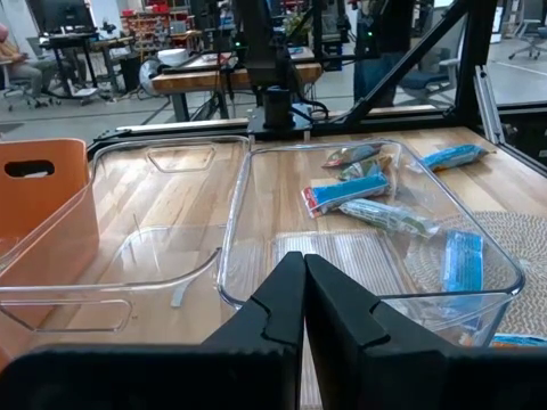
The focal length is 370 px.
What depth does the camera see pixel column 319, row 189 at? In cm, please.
46.5cm
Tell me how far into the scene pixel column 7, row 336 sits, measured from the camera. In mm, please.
281mm
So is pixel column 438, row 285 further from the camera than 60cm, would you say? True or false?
False
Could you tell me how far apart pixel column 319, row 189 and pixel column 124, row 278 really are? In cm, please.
24.7cm
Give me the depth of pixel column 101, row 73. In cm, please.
322.1cm
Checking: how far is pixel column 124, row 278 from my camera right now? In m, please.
0.372m
